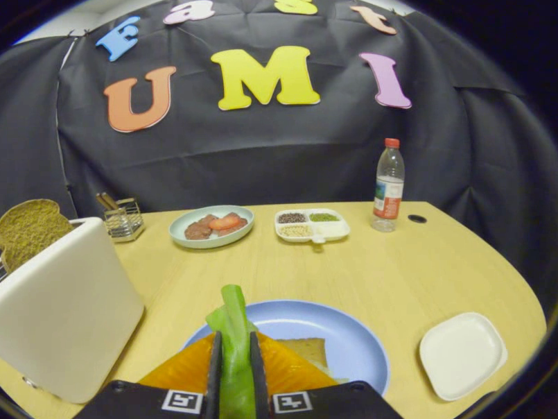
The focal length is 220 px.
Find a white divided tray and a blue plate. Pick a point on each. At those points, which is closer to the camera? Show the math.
White divided tray: at (324, 231), depth ≈ 45.0 cm
Blue plate: at (284, 318), depth ≈ 24.6 cm
Comparison: 24.6 < 45.0
Answer: blue plate
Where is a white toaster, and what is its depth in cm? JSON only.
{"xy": [75, 314], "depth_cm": 15.0}
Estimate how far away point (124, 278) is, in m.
0.235
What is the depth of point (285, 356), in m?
0.105
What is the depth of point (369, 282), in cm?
29.7
